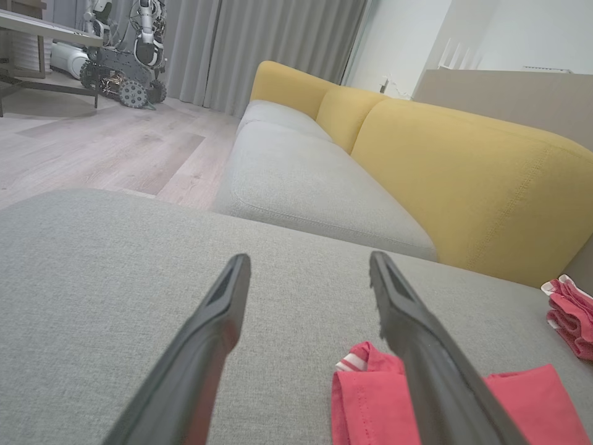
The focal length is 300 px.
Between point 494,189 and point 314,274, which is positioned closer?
point 314,274

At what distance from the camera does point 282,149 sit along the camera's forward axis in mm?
1057

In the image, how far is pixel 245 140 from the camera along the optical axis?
1139 mm

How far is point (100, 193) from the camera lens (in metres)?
0.448

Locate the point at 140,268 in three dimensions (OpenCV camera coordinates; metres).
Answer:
(-0.157, 0.047, 0.307)

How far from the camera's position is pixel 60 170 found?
3.946 feet

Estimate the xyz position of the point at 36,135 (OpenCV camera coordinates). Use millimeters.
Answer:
(-1202, -403, 1413)

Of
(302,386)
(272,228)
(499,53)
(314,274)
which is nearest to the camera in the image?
(302,386)

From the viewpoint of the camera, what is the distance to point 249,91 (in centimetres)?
342.0

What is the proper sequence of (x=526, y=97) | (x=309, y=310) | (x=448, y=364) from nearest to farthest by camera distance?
(x=448, y=364), (x=309, y=310), (x=526, y=97)

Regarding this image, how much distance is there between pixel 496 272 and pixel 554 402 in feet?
1.906

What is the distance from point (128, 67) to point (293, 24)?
5.598 ft

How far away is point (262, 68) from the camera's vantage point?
265.9cm

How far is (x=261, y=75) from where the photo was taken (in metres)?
2.662

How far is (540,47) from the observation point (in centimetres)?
132.3

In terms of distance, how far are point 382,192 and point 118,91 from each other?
237.8 cm

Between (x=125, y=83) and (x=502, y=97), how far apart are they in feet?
8.335

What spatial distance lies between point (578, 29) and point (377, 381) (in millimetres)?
1700

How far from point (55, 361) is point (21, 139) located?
5.223 ft

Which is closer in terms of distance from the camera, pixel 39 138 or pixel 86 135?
pixel 39 138

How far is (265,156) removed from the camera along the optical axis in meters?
0.919

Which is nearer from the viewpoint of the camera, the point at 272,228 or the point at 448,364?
the point at 448,364

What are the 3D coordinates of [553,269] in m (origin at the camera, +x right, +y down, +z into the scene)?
(0.668, 0.121, 0.743)
